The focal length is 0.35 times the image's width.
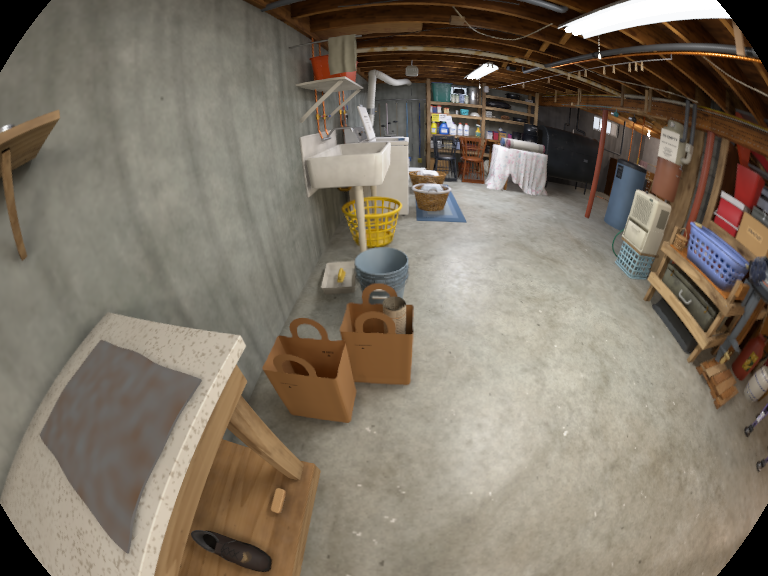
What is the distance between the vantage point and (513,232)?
275.7cm

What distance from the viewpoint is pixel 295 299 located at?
1.877m

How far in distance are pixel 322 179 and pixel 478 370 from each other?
171.6cm

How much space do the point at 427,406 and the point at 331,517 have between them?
687 mm

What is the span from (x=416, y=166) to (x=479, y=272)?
14.093 feet

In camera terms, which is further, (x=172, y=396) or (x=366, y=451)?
(x=366, y=451)

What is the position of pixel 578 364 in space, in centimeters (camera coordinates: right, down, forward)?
(119.2, 46.9, 127.5)

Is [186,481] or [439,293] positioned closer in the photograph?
[186,481]

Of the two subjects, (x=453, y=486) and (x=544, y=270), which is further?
(x=544, y=270)

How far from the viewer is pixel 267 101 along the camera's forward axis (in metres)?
1.189

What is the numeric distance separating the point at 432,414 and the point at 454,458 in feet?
0.813

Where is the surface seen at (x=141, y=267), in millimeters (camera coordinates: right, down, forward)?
(-767, -65, 590)

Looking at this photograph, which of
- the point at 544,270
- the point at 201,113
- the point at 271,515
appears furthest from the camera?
the point at 544,270

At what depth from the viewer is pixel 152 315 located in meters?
0.640

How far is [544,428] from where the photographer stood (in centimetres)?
100.5

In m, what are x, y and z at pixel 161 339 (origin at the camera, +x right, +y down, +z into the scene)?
(-0.440, 0.102, 0.388)

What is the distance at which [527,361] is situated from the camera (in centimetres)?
135.1

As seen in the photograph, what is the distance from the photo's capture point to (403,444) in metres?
1.036

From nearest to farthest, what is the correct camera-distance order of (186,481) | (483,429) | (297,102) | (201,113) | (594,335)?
(186,481) → (201,113) → (483,429) → (594,335) → (297,102)

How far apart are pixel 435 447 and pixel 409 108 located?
5870 mm

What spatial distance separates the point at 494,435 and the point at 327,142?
2.687m

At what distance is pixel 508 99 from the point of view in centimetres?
398.1

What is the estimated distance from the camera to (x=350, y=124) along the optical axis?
3.210 meters
